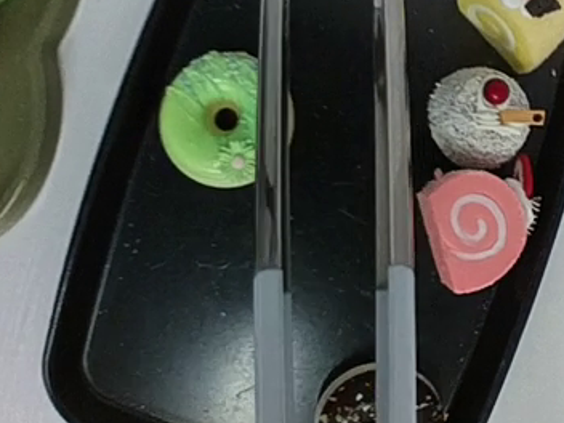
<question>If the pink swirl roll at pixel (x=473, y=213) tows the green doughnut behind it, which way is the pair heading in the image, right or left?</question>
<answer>right</answer>
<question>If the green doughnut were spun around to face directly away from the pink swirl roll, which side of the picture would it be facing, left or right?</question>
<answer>left</answer>
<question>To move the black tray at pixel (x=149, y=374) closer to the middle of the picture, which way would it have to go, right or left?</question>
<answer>right</answer>
